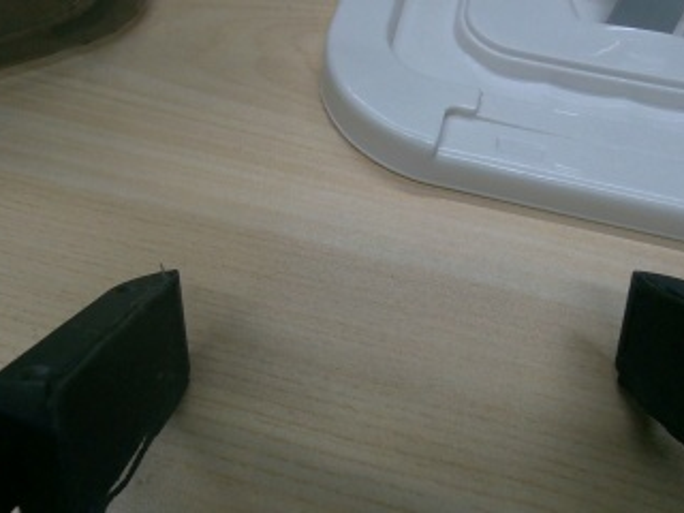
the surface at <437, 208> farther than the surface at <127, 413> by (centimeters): 5.1
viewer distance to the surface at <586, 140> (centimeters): 11.3
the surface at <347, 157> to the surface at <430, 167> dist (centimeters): 2.3
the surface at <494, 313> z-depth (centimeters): 10.3
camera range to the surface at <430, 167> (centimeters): 11.6
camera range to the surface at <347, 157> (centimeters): 12.4
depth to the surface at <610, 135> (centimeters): 11.6
